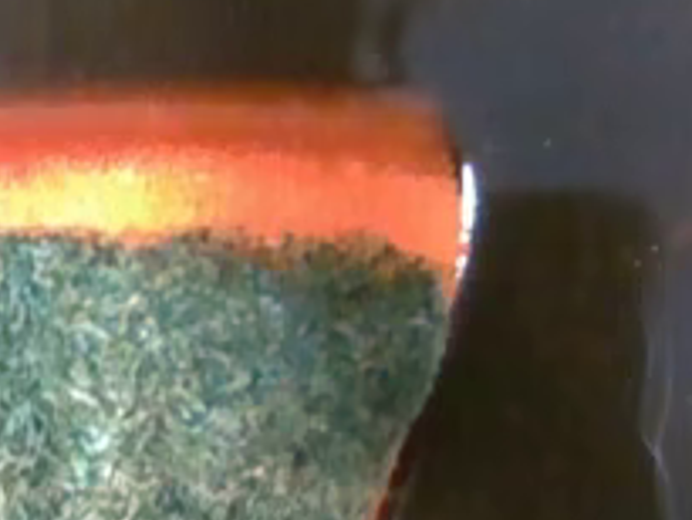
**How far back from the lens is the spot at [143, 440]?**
Around 0.077 m.

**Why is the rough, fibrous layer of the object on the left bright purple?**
It isn't purple; the rough, fibrous layer is a greyish green.

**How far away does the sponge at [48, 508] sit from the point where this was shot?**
Around 0.076 m.

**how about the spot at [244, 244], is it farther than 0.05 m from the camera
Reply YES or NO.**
YES.

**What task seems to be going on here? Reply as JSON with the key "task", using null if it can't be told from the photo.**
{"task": null}

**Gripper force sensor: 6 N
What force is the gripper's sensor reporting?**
6 N

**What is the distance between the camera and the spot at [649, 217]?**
Around 0.093 m.

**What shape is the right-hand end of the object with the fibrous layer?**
Its right-hand end has a curved outline that slants inward towards the bottom.

